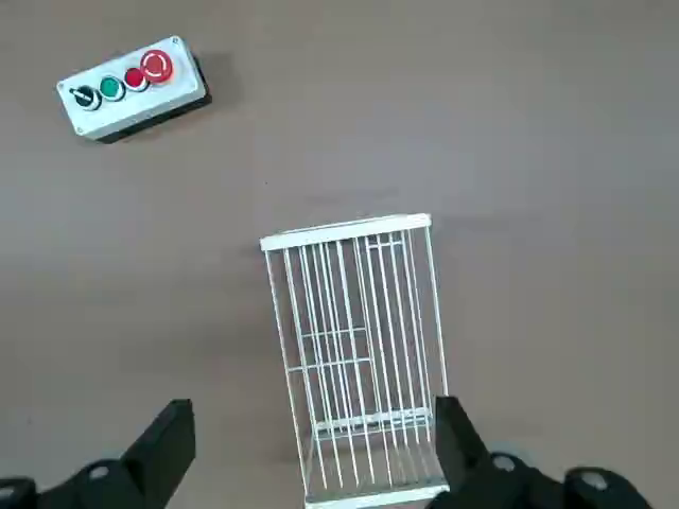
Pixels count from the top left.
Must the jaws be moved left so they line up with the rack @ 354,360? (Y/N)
N
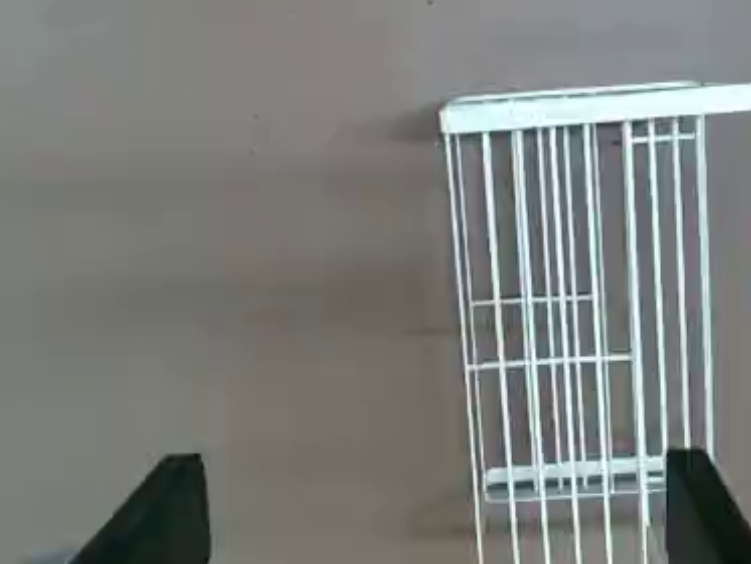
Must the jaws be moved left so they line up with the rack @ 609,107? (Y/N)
N
